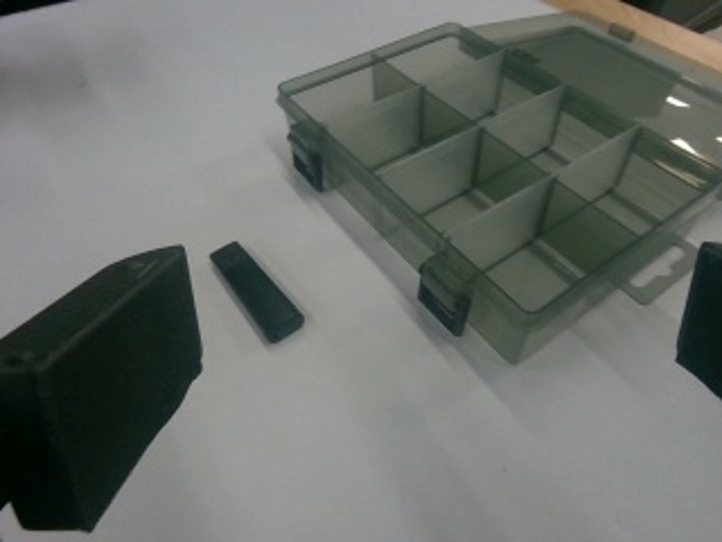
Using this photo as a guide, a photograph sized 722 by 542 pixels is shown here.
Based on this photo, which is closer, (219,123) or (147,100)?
(219,123)

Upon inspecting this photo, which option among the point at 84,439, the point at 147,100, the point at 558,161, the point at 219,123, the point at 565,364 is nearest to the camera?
the point at 84,439

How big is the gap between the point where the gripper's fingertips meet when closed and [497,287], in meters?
0.07

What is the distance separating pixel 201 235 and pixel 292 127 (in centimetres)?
7.4

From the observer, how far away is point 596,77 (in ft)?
1.08

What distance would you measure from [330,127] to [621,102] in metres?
0.20

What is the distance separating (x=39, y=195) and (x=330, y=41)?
0.23m

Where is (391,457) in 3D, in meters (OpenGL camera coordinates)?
(0.012, -0.070, -0.183)

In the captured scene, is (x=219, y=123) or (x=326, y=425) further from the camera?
(x=219, y=123)

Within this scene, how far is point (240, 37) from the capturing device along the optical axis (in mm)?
408

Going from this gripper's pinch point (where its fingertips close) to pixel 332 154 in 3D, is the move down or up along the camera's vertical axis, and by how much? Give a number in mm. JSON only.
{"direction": "up", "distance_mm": 64}

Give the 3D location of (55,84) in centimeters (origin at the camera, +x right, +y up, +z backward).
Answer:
(-22.1, 13.6, -37.5)

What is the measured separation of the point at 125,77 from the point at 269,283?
245mm

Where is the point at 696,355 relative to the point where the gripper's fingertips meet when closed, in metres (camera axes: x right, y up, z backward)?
(0.041, -0.009, 0.029)

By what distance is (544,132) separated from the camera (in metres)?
0.28

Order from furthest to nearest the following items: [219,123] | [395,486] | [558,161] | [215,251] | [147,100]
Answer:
[147,100]
[219,123]
[558,161]
[215,251]
[395,486]

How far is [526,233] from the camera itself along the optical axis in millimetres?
232

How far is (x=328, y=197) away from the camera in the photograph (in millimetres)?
276

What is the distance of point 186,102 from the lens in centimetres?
34.9

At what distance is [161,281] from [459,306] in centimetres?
13.6

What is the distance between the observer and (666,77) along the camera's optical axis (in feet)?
1.06

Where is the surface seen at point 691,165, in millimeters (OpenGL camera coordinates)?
(154, 49, -215)

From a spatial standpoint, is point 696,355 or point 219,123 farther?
point 219,123

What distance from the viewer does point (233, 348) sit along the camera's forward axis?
0.719 ft

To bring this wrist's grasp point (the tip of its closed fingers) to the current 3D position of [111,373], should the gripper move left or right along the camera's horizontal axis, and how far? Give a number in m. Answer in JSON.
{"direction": "left", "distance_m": 0.052}

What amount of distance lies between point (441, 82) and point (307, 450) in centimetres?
20.6

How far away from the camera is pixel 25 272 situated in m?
0.26
